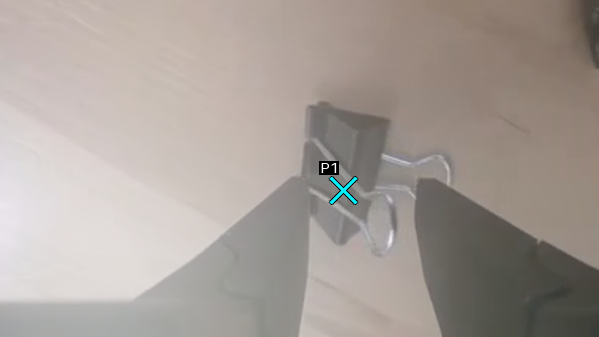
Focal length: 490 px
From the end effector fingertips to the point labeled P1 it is 1.8 cm.
